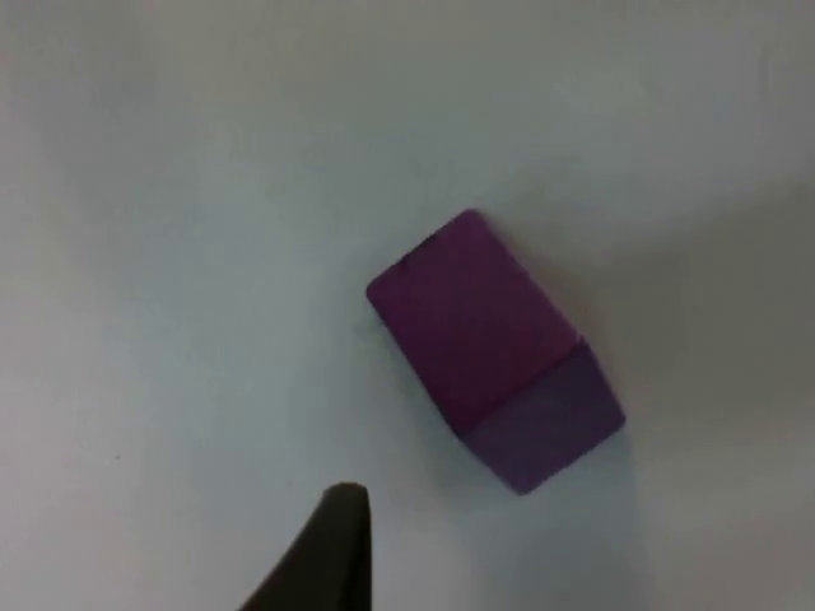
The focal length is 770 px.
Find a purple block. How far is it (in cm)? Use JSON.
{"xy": [485, 340], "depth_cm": 14.9}
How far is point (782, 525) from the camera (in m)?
0.184
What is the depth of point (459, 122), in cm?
16.5
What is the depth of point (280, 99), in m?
0.162
